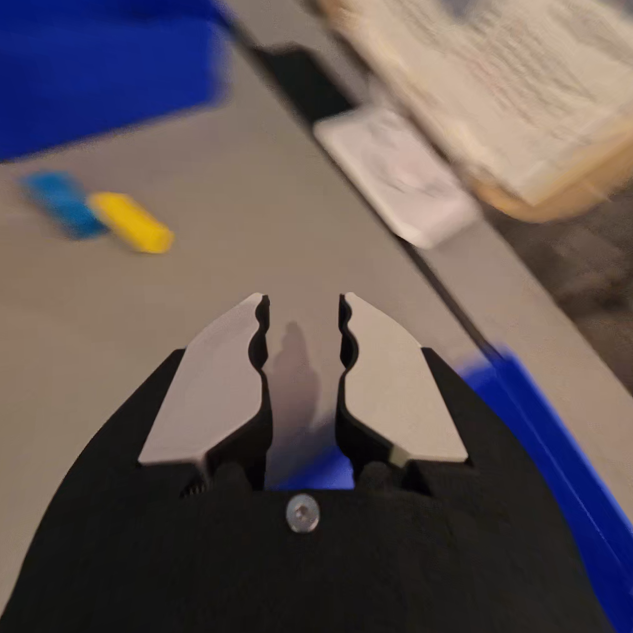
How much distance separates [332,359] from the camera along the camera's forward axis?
12.72 inches

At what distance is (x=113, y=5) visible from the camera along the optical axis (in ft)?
1.231

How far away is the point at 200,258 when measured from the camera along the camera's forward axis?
314mm

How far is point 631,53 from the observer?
21.0 cm

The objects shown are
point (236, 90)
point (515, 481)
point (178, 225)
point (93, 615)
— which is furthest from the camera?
point (236, 90)

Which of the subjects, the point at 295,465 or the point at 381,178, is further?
the point at 381,178

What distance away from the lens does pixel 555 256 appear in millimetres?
1664

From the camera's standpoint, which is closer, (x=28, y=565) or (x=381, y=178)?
(x=28, y=565)

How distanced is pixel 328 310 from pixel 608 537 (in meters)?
0.316

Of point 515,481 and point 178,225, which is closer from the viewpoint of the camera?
point 515,481

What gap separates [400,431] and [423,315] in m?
0.331

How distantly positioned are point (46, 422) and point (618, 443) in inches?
25.93

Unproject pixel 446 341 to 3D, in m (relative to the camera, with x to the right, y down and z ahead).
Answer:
(0.166, 0.031, 0.375)

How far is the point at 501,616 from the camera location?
0.135 feet

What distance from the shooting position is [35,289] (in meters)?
0.259

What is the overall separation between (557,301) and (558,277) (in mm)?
165

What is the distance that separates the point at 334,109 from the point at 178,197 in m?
0.297

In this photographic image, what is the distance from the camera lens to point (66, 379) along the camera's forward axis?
24.6 centimetres

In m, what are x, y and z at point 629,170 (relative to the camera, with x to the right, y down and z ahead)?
(0.247, -0.116, 0.235)

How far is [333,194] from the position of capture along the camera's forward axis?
0.398 metres

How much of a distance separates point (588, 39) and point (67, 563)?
38.8 centimetres

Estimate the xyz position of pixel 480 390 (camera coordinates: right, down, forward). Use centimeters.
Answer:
(17.0, 7.6, 30.6)

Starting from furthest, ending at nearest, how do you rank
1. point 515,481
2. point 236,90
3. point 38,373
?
point 236,90, point 38,373, point 515,481
